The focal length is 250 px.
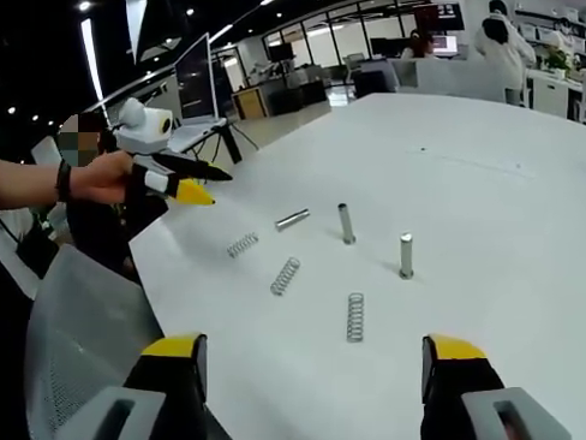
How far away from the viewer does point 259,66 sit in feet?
16.279

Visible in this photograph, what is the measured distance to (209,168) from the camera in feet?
1.200

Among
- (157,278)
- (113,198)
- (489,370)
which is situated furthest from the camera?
(157,278)

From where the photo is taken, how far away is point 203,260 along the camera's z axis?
40.9 cm

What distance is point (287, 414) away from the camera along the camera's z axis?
7.13 inches

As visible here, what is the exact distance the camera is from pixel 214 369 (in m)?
0.238

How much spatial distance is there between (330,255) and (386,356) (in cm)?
15.7

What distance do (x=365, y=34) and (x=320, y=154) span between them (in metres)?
6.155

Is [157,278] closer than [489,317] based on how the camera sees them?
No

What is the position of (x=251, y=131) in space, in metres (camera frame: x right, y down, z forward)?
(-0.750, -1.573, 4.314)

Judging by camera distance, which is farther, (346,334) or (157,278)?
(157,278)

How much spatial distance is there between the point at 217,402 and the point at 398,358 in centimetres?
18.5

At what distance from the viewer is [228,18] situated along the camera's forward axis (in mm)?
4190

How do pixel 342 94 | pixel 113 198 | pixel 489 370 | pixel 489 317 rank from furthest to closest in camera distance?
pixel 342 94
pixel 113 198
pixel 489 317
pixel 489 370

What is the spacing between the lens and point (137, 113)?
10.80 inches

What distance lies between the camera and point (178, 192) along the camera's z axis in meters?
0.269

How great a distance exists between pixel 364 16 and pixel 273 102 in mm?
3310

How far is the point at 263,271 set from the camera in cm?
34.5

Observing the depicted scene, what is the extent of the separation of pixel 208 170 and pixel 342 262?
236 millimetres

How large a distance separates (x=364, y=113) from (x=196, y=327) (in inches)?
33.13

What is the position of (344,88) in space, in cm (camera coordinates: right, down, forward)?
(108.5, -292.8, 502.7)

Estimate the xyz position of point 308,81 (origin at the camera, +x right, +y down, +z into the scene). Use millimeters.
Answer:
(286, -3046, 4989)
